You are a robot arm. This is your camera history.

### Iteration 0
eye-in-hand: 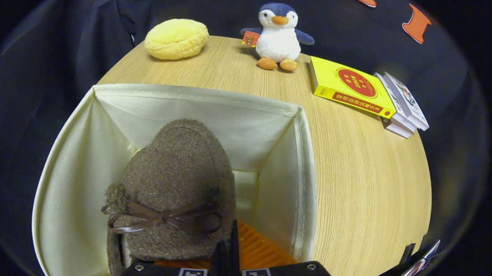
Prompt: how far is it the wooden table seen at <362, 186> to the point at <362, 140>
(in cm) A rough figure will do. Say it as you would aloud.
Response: Thirteen centimetres

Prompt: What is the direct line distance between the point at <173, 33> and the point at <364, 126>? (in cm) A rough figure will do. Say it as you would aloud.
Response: Fifty-five centimetres


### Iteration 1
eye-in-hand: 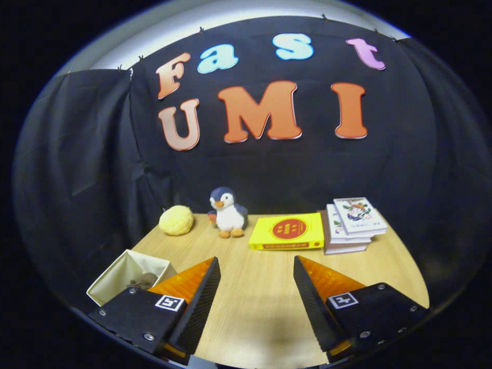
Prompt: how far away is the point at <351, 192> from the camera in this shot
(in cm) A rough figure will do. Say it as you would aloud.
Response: Sixty-seven centimetres

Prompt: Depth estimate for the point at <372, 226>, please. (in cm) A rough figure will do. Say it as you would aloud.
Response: Forty-two centimetres

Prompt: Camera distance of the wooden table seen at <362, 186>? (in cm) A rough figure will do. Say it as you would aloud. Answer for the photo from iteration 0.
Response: Thirty-one centimetres

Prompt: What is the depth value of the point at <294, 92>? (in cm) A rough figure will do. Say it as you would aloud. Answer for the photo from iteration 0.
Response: Forty-two centimetres

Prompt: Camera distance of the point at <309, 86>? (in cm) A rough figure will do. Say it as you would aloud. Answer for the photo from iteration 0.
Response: Forty-four centimetres

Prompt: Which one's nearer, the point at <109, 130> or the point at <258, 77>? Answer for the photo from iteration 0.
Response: The point at <109, 130>

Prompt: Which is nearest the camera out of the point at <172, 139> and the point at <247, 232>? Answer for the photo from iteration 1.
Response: The point at <247, 232>

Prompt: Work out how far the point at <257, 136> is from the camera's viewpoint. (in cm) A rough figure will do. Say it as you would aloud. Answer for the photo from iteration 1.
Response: Seventy-four centimetres

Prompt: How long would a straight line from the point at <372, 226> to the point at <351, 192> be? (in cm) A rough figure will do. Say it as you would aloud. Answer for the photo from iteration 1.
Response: Twenty-nine centimetres

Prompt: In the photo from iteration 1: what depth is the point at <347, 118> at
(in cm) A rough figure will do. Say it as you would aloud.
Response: Fifty-six centimetres

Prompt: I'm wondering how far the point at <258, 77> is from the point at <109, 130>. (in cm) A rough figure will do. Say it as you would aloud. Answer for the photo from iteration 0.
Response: Thirty-five centimetres

